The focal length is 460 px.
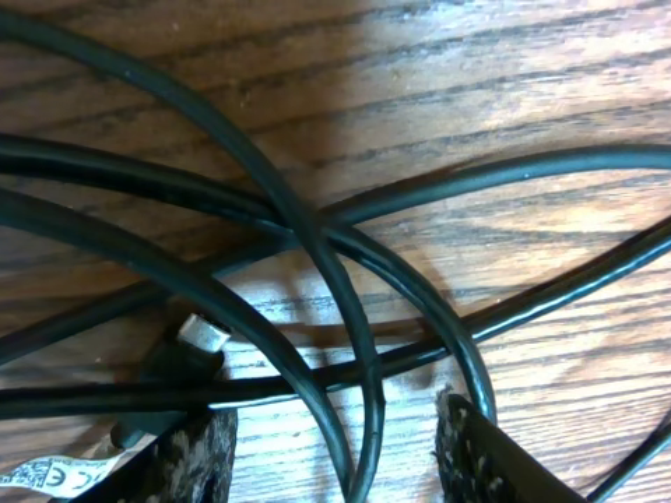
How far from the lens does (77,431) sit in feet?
0.30

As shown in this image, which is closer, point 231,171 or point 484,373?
point 231,171

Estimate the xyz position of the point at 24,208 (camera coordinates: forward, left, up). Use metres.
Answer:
(0.062, 0.043, 0.006)

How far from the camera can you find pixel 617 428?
0.12 meters

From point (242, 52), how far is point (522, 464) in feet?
0.23

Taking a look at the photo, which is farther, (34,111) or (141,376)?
(141,376)

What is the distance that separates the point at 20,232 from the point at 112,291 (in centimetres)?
1.6

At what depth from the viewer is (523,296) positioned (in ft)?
0.30

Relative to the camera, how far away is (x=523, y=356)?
0.333 feet

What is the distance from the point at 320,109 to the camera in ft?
0.23

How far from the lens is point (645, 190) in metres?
0.09

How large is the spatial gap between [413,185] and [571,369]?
0.07 meters

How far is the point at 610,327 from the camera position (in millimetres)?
101

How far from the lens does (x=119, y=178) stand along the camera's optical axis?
0.218ft

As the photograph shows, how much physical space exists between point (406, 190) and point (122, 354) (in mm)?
60

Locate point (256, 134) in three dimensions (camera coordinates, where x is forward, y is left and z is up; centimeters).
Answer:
(7.0, 1.2, 1.8)
